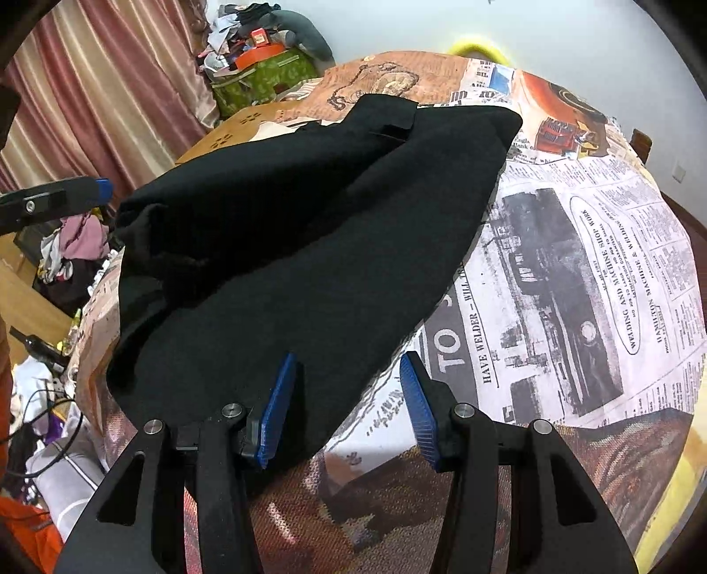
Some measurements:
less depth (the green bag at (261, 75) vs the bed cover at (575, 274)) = the bed cover
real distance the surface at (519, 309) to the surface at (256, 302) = 16 centimeters
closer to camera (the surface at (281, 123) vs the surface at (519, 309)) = the surface at (519, 309)
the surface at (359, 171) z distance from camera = 18 centimeters
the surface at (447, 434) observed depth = 7 centimeters
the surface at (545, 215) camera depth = 16 centimeters
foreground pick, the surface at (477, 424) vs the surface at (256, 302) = the surface at (477, 424)
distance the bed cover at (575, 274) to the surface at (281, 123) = 61 centimeters
